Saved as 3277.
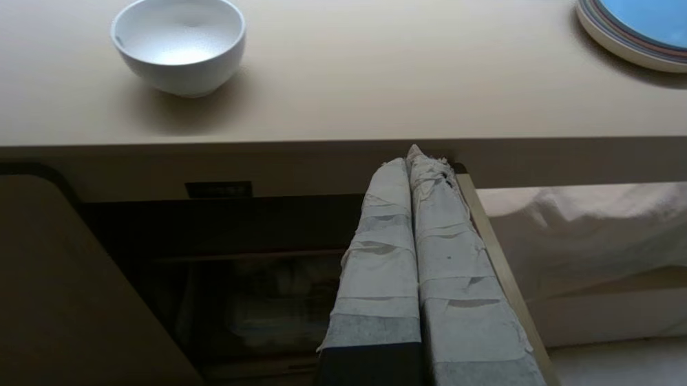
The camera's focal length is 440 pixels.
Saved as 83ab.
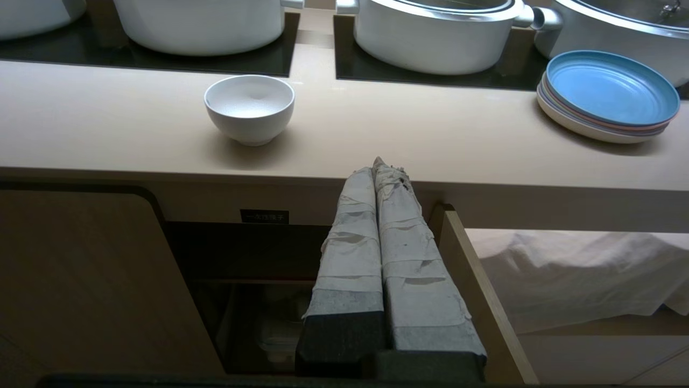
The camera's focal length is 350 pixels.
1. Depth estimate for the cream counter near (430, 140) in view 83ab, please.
20.4 inches
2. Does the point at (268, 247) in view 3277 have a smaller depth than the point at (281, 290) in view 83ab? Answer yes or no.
yes
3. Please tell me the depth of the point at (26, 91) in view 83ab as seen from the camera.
20.9 inches
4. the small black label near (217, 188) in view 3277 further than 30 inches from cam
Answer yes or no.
no
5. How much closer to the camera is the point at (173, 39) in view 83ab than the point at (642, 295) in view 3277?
13.6 inches
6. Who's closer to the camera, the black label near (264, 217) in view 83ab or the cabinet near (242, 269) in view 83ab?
the black label
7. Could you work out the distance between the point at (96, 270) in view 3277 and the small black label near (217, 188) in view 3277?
8.7 inches
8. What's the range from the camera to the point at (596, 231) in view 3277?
31.2 inches
